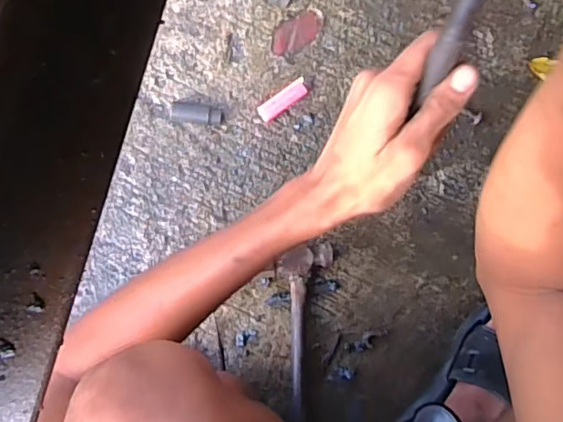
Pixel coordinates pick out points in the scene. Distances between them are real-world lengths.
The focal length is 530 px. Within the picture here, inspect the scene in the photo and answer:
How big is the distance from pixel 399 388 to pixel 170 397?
538mm

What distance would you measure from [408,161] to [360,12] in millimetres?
452

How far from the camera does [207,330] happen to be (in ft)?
2.314

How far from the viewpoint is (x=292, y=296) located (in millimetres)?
691

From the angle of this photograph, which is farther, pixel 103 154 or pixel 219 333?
pixel 219 333

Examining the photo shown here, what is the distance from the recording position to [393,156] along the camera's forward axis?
0.325 metres

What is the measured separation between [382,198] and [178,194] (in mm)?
416

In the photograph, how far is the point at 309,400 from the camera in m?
0.707

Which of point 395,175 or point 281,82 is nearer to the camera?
point 395,175

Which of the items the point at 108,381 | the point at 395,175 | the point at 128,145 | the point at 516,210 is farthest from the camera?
the point at 128,145

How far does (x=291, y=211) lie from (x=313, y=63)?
400 millimetres

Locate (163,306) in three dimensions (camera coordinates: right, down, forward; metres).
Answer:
(-0.083, 0.067, 0.373)

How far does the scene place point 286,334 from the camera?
711mm

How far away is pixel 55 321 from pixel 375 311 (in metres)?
0.613

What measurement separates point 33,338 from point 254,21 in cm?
62.4

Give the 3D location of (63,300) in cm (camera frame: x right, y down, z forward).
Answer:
(-6.0, 2.5, 14.6)

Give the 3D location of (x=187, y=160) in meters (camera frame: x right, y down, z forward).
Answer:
(-0.125, -0.067, 0.703)

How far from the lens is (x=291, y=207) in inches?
14.25

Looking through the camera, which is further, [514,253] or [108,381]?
[514,253]

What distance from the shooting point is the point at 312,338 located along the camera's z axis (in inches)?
28.26

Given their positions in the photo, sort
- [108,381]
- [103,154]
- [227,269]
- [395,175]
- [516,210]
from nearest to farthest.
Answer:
[103,154], [108,381], [516,210], [395,175], [227,269]

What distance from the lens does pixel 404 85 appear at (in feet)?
1.046

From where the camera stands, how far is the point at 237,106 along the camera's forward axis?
27.66 inches
